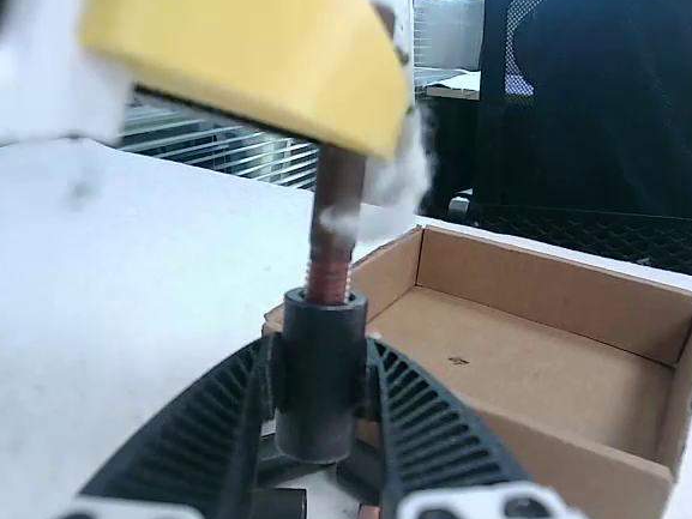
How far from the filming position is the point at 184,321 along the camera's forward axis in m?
0.323

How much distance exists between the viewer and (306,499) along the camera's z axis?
0.190 meters

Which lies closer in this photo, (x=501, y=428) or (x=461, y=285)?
(x=501, y=428)

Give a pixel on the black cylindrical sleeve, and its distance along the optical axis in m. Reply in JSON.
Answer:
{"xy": [316, 370], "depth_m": 0.125}

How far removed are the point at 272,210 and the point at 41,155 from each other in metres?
0.349

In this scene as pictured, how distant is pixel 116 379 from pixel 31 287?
0.136 metres

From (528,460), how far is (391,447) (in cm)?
10.9

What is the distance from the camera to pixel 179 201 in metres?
0.526

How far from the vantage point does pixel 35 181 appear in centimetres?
57.2

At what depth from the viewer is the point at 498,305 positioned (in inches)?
13.25

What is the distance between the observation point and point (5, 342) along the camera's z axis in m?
0.299

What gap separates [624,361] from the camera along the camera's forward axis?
0.292 metres

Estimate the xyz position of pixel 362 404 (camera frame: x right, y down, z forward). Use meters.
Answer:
(0.004, 0.034, 0.125)

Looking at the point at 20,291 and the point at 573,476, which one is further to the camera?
the point at 20,291

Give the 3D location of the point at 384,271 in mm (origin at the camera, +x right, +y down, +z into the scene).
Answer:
(23, 7, 319)

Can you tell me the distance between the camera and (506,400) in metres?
0.258

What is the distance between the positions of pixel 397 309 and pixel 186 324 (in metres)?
0.126

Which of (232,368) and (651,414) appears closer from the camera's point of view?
(232,368)
